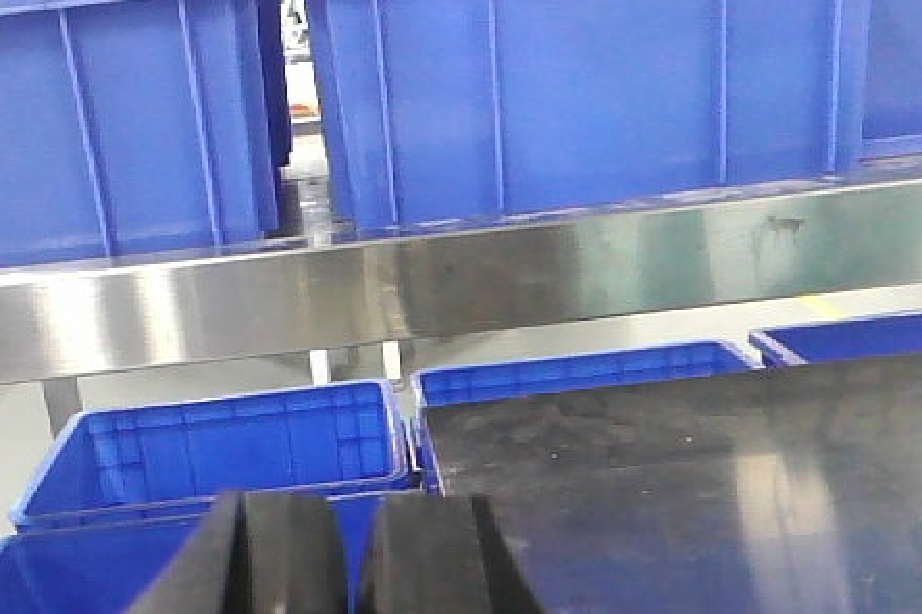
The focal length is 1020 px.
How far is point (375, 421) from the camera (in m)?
1.33
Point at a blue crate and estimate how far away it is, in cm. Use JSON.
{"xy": [679, 48], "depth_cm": 61.0}
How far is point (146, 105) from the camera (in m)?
0.59
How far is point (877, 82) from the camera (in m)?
0.72
